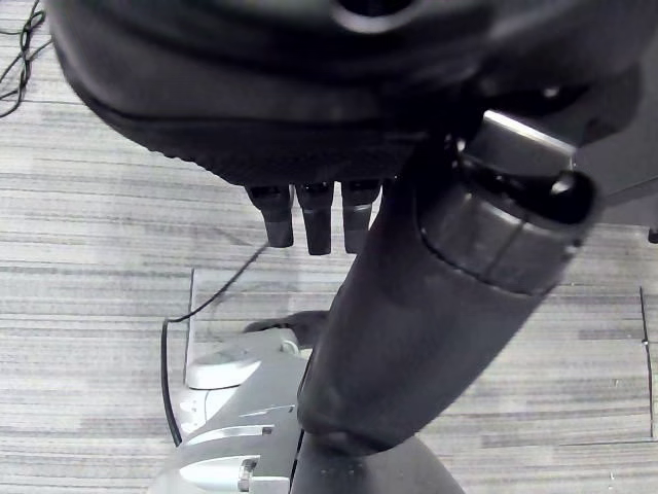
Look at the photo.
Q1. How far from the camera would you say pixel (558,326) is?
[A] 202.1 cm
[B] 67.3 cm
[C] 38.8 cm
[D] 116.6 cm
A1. [B] 67.3 cm

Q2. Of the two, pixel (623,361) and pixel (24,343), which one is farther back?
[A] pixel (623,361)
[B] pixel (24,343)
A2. [A] pixel (623,361)

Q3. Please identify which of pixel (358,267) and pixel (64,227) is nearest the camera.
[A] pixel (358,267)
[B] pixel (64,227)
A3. [A] pixel (358,267)

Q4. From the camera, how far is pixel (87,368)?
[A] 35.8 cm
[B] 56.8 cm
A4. [B] 56.8 cm

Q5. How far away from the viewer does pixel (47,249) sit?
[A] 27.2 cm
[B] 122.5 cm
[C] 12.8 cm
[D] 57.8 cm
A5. [D] 57.8 cm

